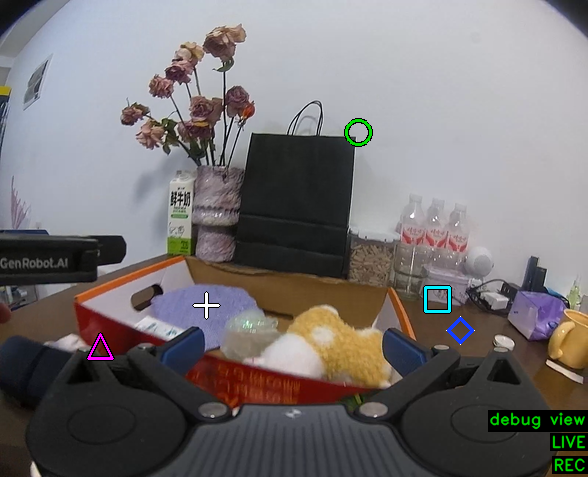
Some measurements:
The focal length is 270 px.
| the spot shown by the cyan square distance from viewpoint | 54.9 cm |
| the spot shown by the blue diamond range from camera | 41.0 cm |
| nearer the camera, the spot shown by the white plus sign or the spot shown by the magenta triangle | The spot shown by the magenta triangle |
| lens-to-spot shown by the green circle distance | 63.7 cm |
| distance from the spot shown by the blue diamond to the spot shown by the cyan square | 14.7 cm |
